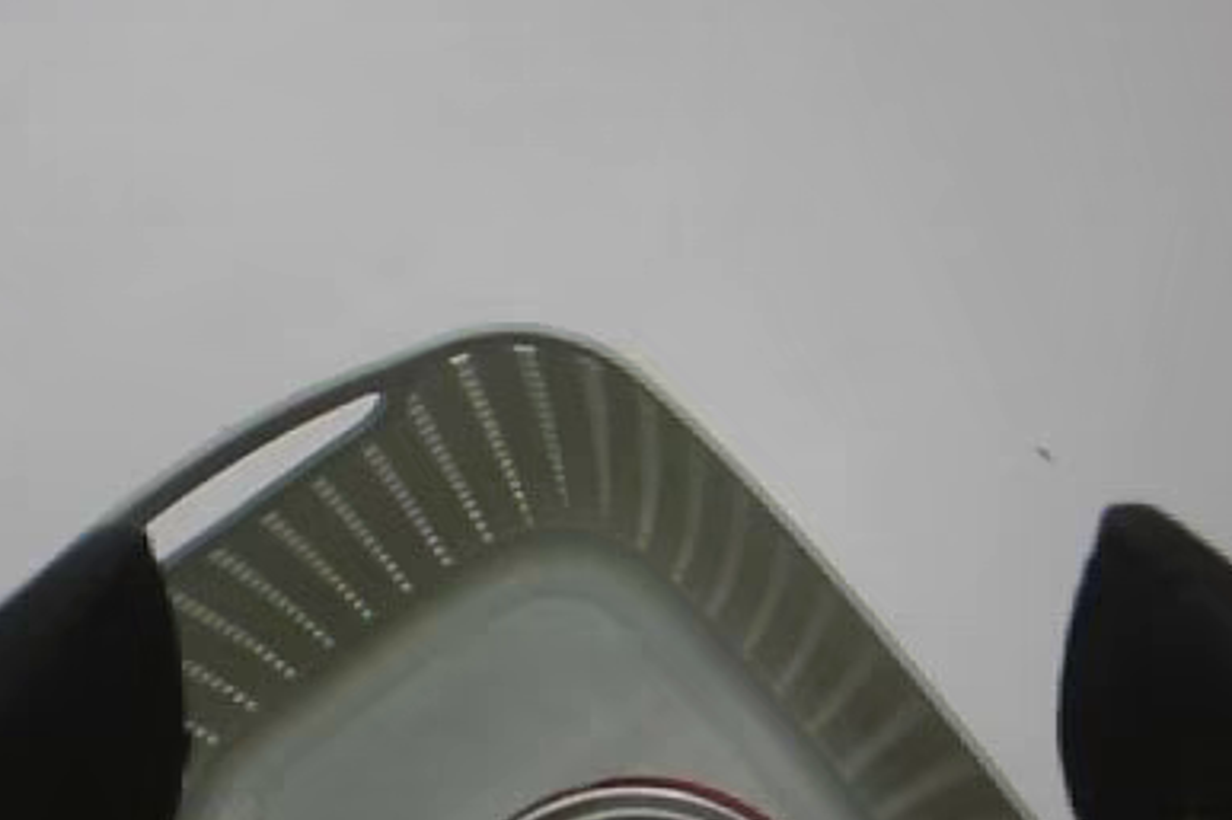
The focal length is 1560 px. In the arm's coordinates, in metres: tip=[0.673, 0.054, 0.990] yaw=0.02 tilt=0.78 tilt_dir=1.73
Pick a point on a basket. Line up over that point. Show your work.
Basket: at (675, 518)
Spot straight below the gripper: (765, 789)
Error right in the picture ≈ -0.017 m
Error up in the picture ≈ 0.053 m
Picture right, in the arm's axes = (cos(yaw), sin(yaw)) = (cos(0.02), sin(0.02)) = (1.000, 0.020)
Picture up, in the arm's axes = (-sin(yaw), cos(yaw)) = (-0.020, 1.000)
Move = error right * picture right + error up * picture up = -0.017 * (1.000, 0.020) + 0.053 * (-0.020, 1.000) = (-0.018, 0.053) m
Goal = tip + move = (0.673, 0.054) + (-0.018, 0.053) = (0.655, 0.107) m
Length of the move = sqrt((-0.018)^2 + 0.053^2) = 0.056 m
Lined up before moving (within 0.02 m)? 0.056 >= 0.02, so no
